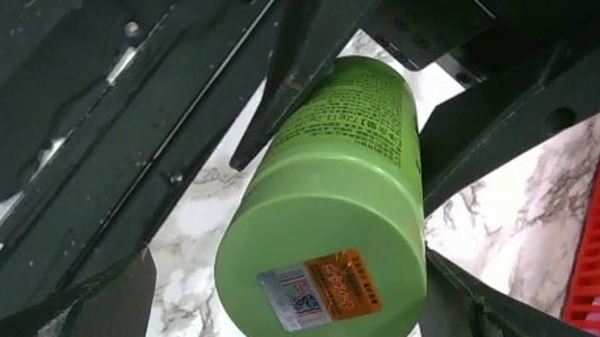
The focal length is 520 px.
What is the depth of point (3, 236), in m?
0.37
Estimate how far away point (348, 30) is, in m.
0.15
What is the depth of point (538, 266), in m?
0.48
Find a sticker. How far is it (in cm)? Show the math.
Position in the image: (328, 289)
Endpoints: (272, 305), (371, 278)
Size in the image = √((371 − 272)² + (305 − 278)²) = 103 px
Real size ≈ 2.5 cm
Distance = focal length × real size / size in the image = 520 × 2.5 / 103 = 12.6 cm
